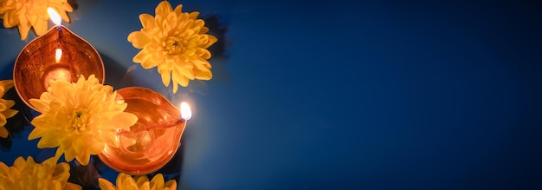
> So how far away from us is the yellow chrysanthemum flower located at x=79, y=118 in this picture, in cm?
The camera is 36.0 centimetres from the yellow chrysanthemum flower located at x=79, y=118.
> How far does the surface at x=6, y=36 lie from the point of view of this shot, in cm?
41.2 centimetres.
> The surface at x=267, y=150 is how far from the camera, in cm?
The depth is 41.6 centimetres.
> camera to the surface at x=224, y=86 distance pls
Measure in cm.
The camera is 41.9 centimetres from the surface at x=224, y=86.
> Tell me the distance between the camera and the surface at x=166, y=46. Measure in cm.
Estimated at 39.0 centimetres.
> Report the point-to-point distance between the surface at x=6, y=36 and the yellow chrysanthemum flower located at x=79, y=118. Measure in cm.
That's roughly 10.0 centimetres.
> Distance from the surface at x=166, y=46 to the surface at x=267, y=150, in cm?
roughly 10.0 centimetres
